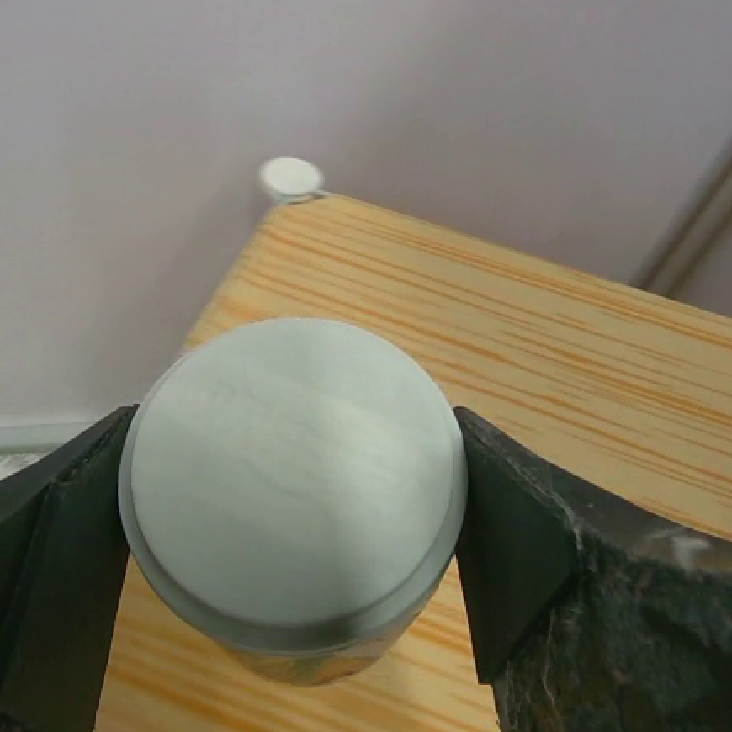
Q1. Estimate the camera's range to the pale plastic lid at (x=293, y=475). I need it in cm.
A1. I'd say 12.0 centimetres.

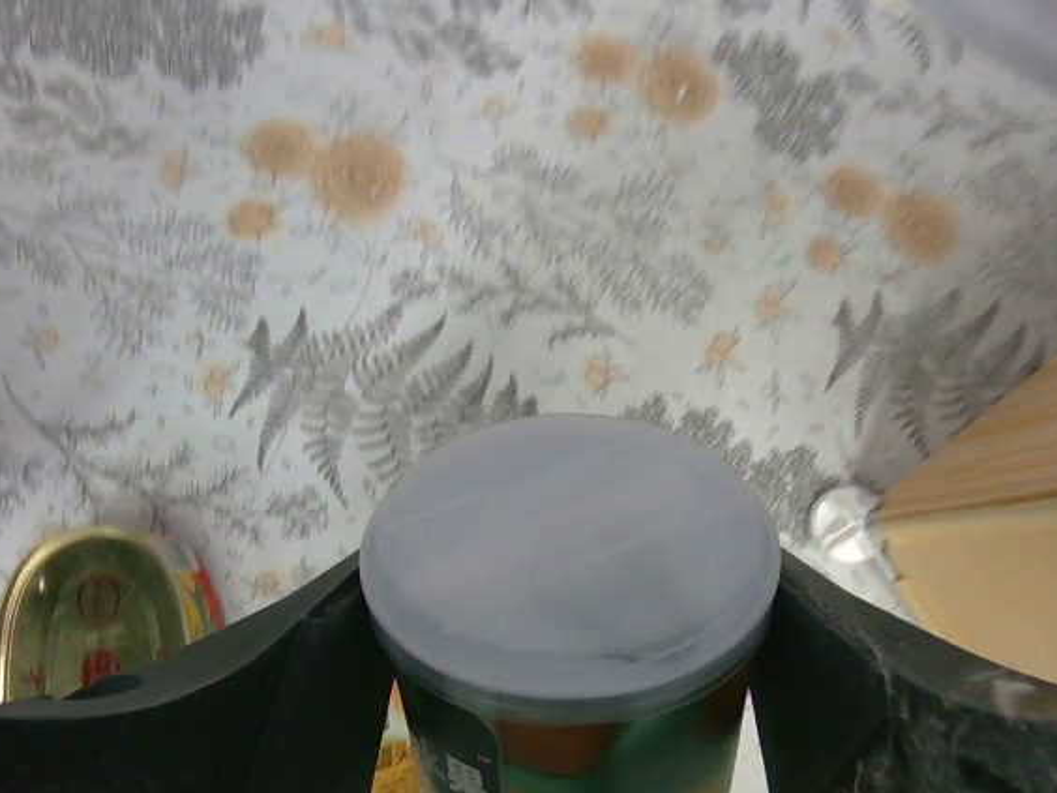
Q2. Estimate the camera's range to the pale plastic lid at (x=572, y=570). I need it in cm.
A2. I'd say 10.6 centimetres.

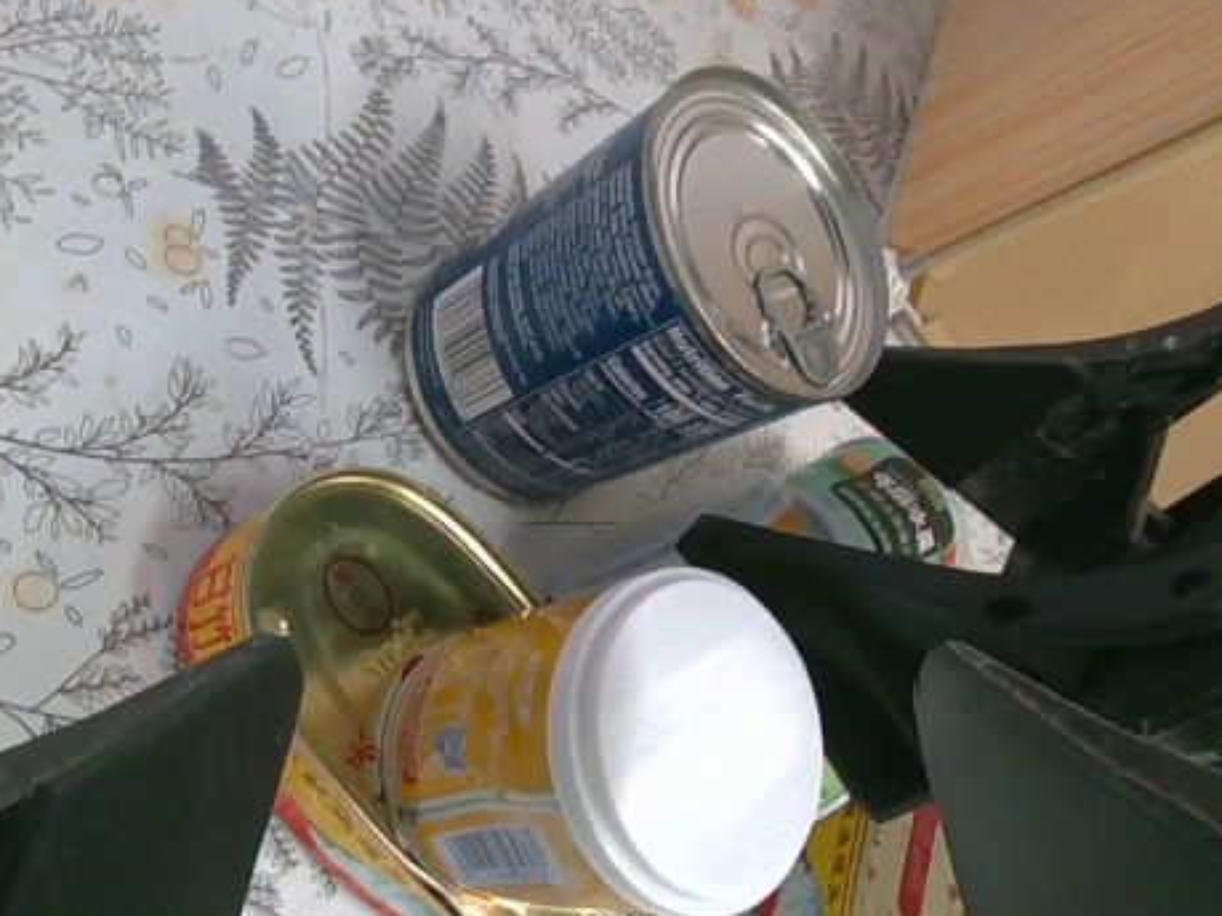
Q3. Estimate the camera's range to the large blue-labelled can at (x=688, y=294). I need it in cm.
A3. I'd say 22.3 centimetres.

